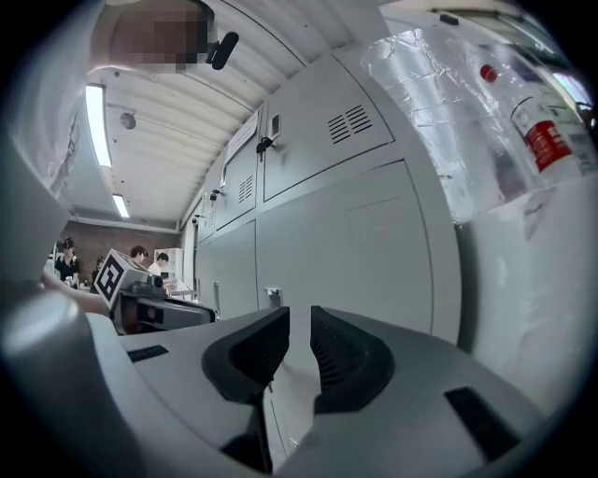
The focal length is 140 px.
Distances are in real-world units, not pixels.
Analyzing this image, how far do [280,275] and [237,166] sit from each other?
15.68 inches

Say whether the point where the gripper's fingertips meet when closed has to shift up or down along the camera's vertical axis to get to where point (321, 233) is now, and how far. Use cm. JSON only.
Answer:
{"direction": "up", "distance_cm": 5.9}

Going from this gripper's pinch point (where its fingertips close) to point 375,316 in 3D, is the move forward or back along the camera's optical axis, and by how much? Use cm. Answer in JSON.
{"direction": "forward", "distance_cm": 3.6}

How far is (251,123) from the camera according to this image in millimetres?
415

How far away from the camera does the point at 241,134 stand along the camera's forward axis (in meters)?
0.455

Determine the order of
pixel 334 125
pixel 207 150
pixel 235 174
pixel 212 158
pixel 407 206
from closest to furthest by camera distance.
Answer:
pixel 407 206, pixel 334 125, pixel 235 174, pixel 207 150, pixel 212 158

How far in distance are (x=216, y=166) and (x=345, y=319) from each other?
0.814 m

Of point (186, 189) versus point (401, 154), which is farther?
point (186, 189)

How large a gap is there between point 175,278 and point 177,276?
88 millimetres

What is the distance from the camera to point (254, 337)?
0.063 meters

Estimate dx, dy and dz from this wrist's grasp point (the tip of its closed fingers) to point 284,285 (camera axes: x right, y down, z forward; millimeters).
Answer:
(-20, 27, 128)

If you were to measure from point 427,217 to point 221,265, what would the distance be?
1.599 ft

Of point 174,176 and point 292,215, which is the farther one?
point 174,176

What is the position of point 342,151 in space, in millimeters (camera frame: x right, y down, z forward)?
(64, -132, 190)

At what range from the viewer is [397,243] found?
137 millimetres

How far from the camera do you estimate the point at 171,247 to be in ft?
10.610

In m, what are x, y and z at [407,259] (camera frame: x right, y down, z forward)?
(0.115, 0.022, 0.129)

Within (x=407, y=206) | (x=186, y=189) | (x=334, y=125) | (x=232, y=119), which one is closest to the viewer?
(x=407, y=206)

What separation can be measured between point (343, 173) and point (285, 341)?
0.209m

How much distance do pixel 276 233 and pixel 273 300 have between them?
12.5 centimetres

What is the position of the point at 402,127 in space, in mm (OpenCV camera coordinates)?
(136, -148, 134)

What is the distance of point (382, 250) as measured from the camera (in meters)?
0.147

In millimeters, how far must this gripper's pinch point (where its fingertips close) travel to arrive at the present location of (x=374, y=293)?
102

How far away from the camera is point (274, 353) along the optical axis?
7.8cm

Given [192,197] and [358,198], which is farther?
[192,197]

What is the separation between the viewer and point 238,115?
1214mm

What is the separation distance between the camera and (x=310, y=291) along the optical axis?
0.660 ft
